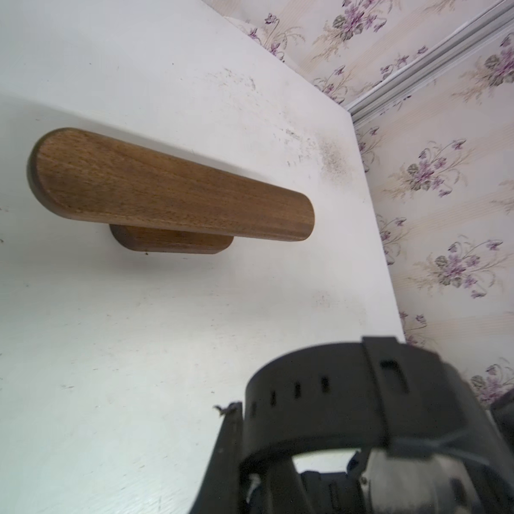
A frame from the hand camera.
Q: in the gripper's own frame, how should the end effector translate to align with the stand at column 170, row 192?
You'd go 5.7 centimeters to the left and 3.2 centimeters up.
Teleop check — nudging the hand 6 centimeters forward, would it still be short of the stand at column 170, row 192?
yes
